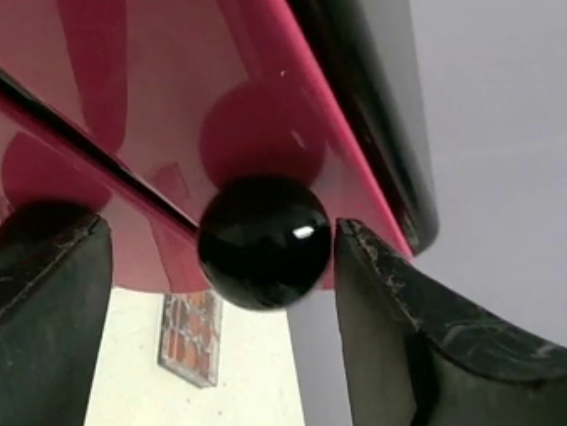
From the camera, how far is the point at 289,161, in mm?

Around 139 mm

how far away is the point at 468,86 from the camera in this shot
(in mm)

Around 654 mm

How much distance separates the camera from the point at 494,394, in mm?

Around 57 mm

